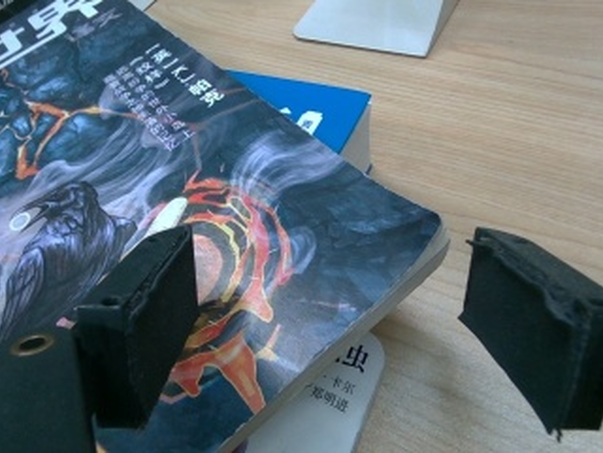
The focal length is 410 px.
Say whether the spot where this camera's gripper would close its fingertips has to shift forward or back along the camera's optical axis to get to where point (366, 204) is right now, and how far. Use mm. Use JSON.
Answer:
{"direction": "back", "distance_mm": 21}

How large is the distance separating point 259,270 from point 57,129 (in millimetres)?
110

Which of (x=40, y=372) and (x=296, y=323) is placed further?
(x=296, y=323)

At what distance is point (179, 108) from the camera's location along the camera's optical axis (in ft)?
0.449

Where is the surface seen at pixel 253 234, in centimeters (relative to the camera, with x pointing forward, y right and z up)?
(9.3, -1.1, -0.2)

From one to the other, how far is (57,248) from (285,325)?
0.065 meters

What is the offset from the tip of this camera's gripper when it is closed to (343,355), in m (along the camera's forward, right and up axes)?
(0.019, 0.006, -0.035)

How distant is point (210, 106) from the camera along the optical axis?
0.437 feet

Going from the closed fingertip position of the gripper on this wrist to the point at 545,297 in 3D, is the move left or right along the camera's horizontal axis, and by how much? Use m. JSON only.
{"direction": "right", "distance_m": 0.034}

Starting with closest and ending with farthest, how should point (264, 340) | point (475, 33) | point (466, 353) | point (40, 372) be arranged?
point (40, 372), point (264, 340), point (466, 353), point (475, 33)

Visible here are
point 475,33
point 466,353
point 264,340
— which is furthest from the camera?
point 475,33

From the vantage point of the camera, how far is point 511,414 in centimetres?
12.3

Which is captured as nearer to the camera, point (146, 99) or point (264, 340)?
point (264, 340)

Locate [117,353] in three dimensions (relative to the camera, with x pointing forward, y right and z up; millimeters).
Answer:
(59, -27, -18)

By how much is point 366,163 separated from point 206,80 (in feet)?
0.238

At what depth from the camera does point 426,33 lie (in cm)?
22.1

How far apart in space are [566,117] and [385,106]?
7.8 cm

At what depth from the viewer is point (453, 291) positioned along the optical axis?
0.147 metres

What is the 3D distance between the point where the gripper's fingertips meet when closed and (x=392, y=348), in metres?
0.051

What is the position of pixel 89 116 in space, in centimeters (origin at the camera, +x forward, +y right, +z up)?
(14.8, -7.8, 4.0)

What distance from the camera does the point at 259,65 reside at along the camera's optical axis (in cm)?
24.0

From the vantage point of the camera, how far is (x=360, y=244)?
86 millimetres

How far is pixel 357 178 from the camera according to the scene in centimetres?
9.6

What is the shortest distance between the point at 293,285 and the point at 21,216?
0.287 feet

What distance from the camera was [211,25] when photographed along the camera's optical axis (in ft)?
0.897

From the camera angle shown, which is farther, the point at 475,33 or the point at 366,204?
the point at 475,33

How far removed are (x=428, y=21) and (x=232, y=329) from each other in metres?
0.213
